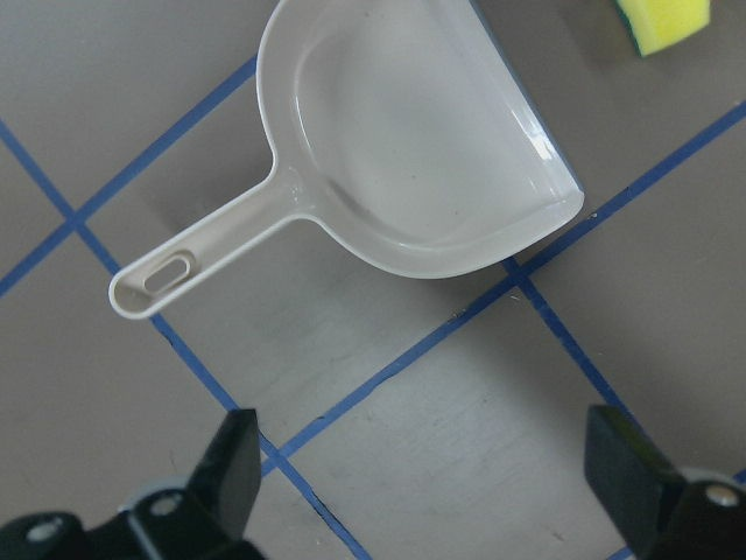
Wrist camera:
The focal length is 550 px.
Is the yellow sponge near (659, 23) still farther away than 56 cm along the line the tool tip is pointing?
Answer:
no
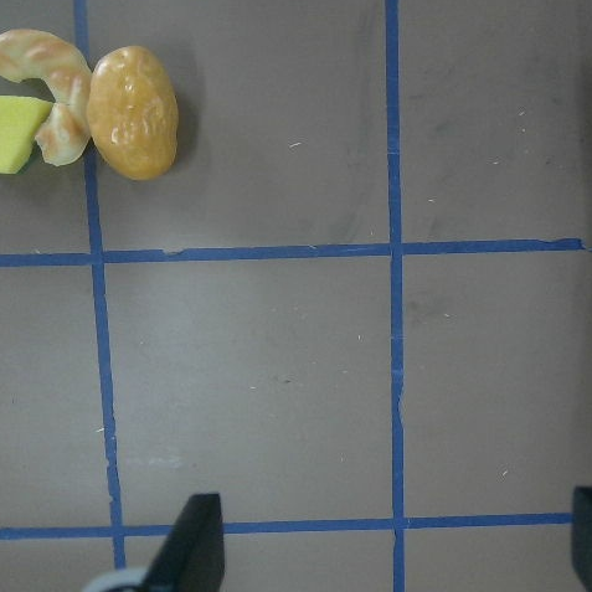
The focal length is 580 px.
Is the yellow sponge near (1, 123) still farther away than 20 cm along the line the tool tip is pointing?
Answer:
yes
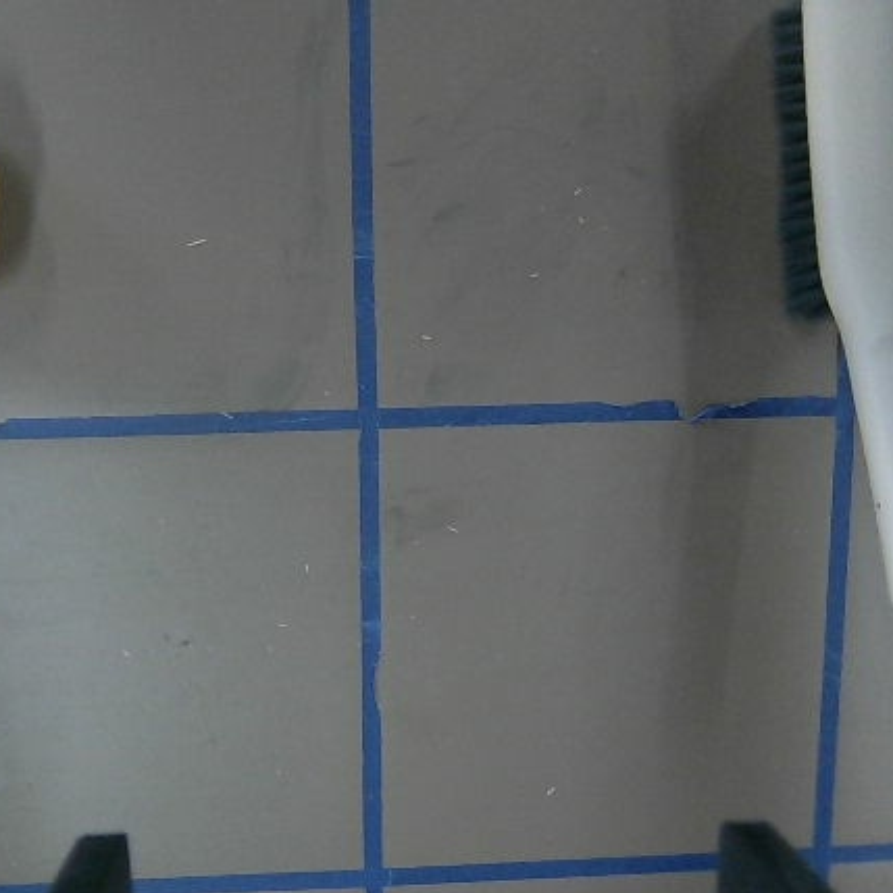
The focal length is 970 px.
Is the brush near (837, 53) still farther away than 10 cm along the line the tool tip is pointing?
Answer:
yes
